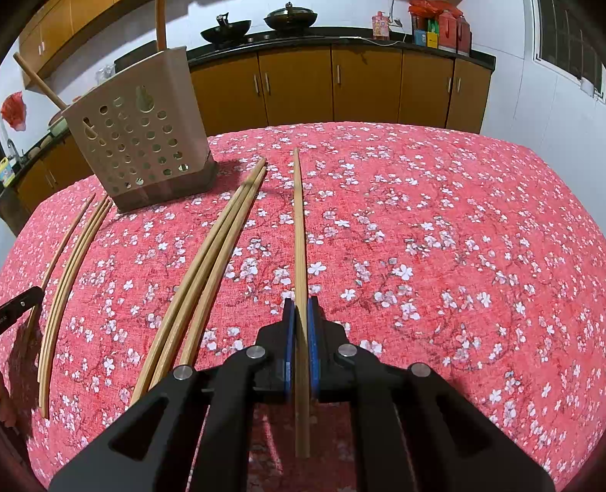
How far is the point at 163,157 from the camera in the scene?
18.1 cm

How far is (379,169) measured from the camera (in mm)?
220

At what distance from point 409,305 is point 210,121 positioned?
4.549ft

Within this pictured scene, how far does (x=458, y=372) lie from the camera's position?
0.09m

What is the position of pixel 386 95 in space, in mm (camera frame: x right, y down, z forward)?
(482, -869, 1111)

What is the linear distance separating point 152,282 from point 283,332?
11.6 centimetres

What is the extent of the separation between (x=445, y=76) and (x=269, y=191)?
154.6 centimetres

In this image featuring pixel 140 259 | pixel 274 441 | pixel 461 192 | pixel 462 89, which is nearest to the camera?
pixel 274 441

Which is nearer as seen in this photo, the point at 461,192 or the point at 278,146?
the point at 461,192

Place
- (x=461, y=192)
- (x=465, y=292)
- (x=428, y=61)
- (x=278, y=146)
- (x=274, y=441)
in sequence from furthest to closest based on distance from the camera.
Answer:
(x=428, y=61)
(x=278, y=146)
(x=461, y=192)
(x=465, y=292)
(x=274, y=441)

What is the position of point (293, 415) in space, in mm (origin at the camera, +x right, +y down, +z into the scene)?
(-5, 81, 92)

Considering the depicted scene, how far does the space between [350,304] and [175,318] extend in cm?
10.8

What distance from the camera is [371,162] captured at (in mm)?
229

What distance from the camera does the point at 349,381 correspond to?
2.65 inches

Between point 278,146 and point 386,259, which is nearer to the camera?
point 386,259

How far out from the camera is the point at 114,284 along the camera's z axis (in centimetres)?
14.8

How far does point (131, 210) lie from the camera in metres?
0.21

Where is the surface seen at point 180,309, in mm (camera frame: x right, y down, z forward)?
(-76, 39, 128)

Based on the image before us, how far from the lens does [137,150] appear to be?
0.545 feet

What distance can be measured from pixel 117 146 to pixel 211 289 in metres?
0.17

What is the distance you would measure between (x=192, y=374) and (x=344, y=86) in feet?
4.53

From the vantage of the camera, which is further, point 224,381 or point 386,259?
point 386,259

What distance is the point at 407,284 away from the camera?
0.13 meters
